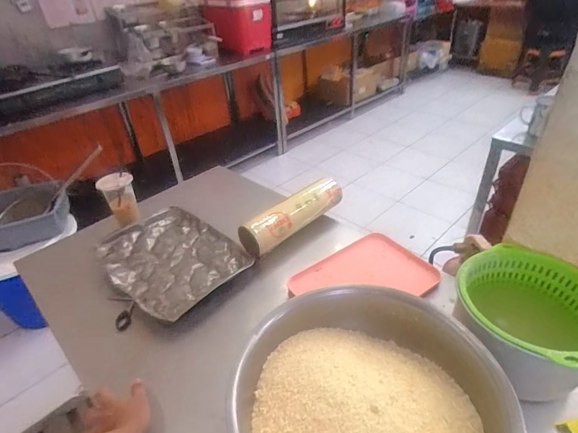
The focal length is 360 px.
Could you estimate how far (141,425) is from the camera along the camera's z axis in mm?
564

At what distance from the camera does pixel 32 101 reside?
83.91 inches

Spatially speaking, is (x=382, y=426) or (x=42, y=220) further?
(x=42, y=220)

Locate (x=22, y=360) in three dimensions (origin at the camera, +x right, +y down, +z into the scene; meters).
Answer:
(-1.374, 0.740, 1.870)

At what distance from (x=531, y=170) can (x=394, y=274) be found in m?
0.372

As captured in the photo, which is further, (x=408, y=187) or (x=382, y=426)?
(x=408, y=187)

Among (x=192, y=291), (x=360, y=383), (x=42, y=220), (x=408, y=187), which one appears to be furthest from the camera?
(x=408, y=187)

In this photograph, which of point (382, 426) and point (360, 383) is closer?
point (382, 426)

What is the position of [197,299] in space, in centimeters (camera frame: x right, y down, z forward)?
(-20.7, 18.7, 81.9)

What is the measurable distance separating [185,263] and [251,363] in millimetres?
422

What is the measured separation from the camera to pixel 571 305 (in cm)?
66.4

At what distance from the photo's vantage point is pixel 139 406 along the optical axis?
593 mm

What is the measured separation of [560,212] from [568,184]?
56mm

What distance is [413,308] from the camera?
2.056 ft

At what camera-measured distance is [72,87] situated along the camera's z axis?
2353 mm

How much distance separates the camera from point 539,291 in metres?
0.689

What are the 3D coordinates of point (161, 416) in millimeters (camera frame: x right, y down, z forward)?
(-222, 349, 632)

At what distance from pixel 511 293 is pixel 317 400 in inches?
17.83

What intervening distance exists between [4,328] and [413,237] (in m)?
2.444

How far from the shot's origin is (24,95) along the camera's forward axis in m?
2.090

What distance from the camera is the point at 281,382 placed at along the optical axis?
580 millimetres

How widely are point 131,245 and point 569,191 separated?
0.994m

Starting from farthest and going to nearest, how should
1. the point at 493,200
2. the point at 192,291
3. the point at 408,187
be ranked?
the point at 408,187 > the point at 493,200 > the point at 192,291
